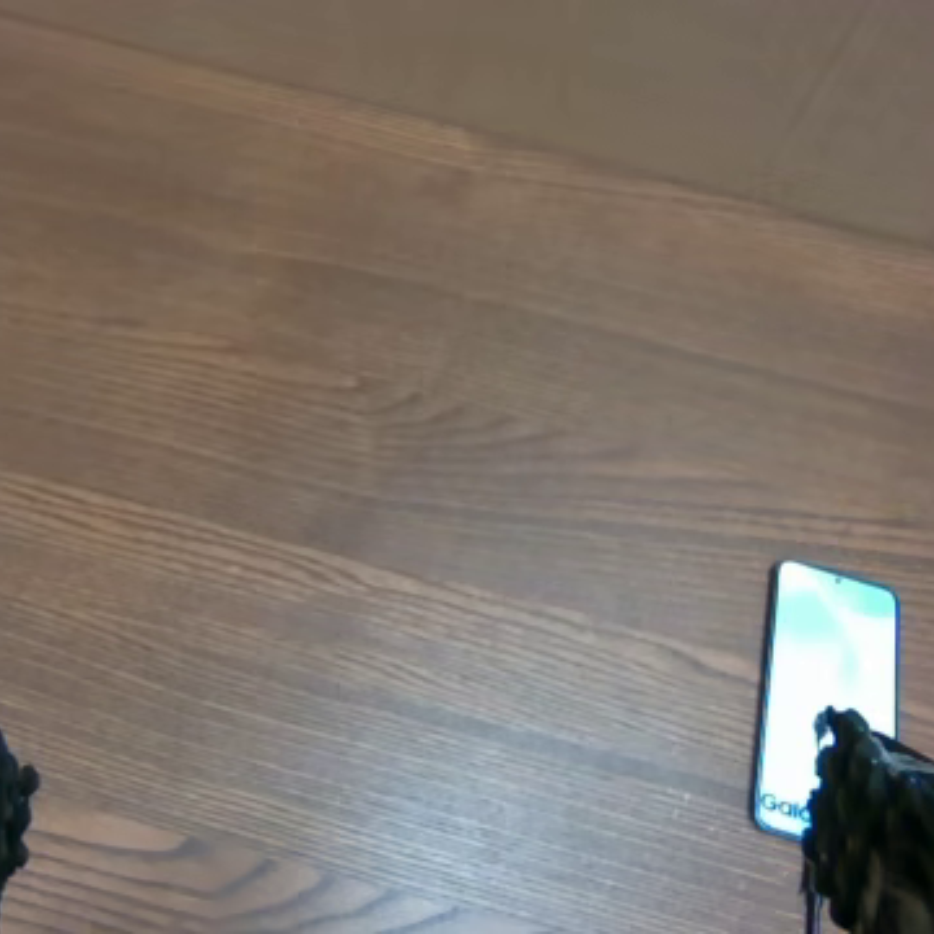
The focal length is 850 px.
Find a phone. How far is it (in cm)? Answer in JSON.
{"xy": [834, 610], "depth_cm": 49.5}
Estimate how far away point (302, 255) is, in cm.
58.6
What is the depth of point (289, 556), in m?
0.482
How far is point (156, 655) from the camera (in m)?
0.448
